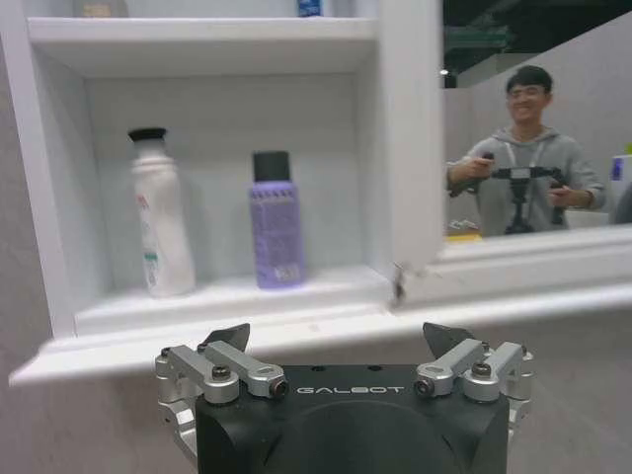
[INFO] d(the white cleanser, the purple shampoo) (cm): 9.5
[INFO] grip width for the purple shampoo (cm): 4.1
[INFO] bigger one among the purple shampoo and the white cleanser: white cleanser
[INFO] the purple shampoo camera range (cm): 32.8
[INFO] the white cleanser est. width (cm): 3.4
